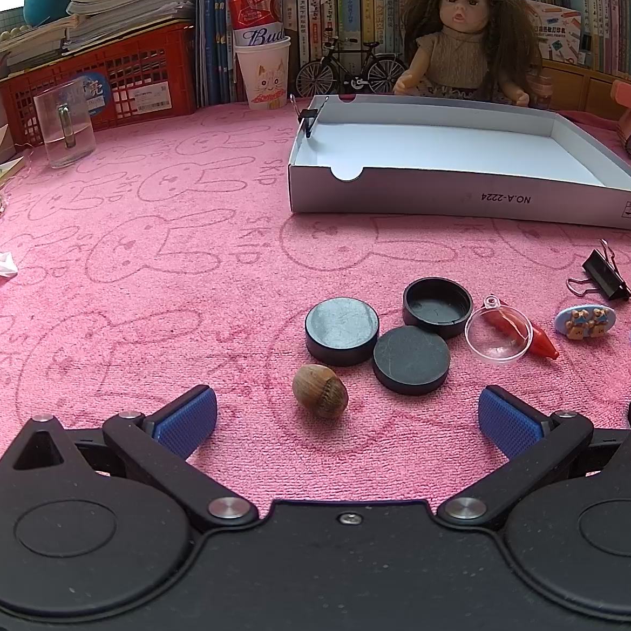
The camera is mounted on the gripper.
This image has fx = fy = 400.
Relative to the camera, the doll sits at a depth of 443 millimetres.
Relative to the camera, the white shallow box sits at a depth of 266 millimetres.
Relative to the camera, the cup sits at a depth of 479 millimetres.
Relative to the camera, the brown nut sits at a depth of 147 millimetres.
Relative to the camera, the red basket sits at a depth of 478 millimetres.
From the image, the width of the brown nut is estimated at 23 millimetres.
